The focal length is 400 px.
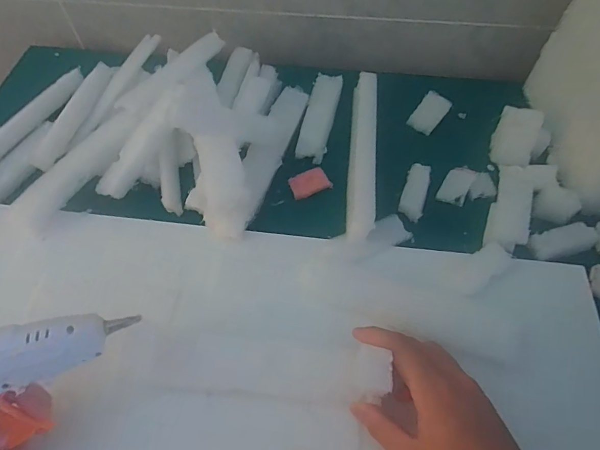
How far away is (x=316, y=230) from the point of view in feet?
1.310

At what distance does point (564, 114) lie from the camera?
43.5cm

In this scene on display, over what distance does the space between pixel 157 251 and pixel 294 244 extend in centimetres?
13.1

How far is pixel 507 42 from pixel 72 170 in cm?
54.2

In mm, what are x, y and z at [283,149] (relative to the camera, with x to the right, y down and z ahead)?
(-18, -85, 450)

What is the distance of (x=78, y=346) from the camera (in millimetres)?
253

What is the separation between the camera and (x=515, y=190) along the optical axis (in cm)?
41.1

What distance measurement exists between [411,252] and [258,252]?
148mm

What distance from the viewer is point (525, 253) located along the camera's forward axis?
1.274 ft

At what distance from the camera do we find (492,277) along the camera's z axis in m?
0.370

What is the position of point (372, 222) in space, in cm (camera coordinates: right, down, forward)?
(6.8, -0.3, 37.5)

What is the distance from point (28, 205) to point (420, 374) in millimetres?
395

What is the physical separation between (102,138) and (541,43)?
528mm

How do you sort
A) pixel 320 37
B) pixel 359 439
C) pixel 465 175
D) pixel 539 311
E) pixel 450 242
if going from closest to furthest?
pixel 359 439, pixel 539 311, pixel 450 242, pixel 465 175, pixel 320 37

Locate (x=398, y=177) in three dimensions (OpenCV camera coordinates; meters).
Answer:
(0.104, -0.050, 0.422)

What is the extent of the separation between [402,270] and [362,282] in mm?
41

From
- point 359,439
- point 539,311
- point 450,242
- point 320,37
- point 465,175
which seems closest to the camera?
point 359,439

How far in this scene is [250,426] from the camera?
31.0cm

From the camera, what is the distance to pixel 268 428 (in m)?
0.310

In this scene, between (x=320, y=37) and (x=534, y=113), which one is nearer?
(x=534, y=113)

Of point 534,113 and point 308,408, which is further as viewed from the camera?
point 534,113

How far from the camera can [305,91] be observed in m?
0.492

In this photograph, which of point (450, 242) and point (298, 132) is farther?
point (298, 132)
